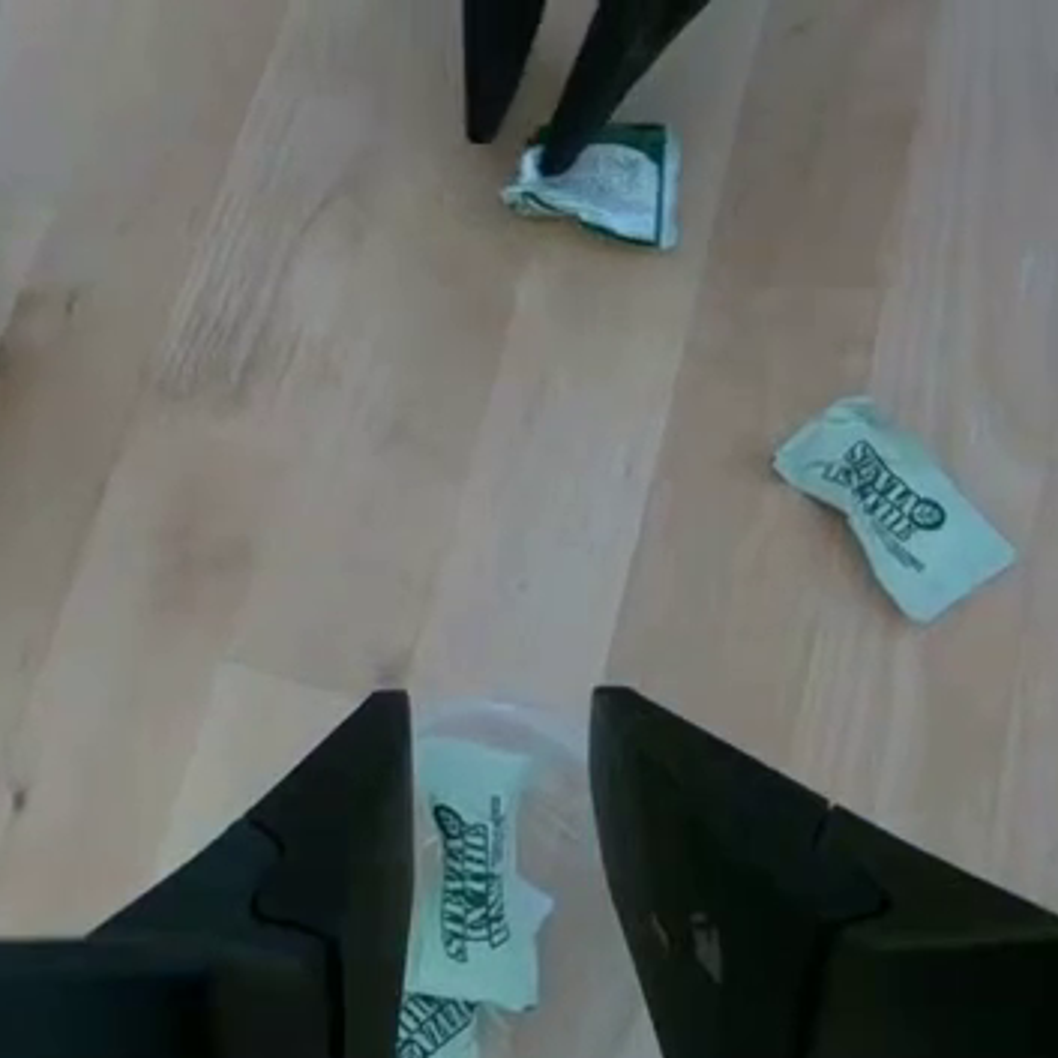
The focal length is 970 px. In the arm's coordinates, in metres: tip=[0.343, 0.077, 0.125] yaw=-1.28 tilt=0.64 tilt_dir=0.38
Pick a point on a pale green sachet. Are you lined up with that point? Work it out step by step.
Pale green sachet: at (852, 460)
Going straight down, the gripper lands at: (484, 779)
Offset right in the image ≈ 0.095 m
Offset up in the image ≈ 0.078 m
Image right, in the arm's axes = (cos(yaw), sin(yaw)) = (cos(-1.28), sin(-1.28)) = (0.287, -0.958)
Image up, in the arm's axes = (-sin(yaw), cos(yaw)) = (0.958, 0.287)
Move = offset right × image right + offset up × image up = 0.095 × (0.287, -0.958) + 0.078 × (0.958, 0.287) = (0.102, -0.069) m
Target = tip + move = (0.343, 0.077) + (0.102, -0.069) = (0.445, 0.008) m
Distance to move = √(0.102² + (-0.069)²) = 0.123 m
Lined up (within 0.02 m)? 0.123 ≥ 0.02, so no
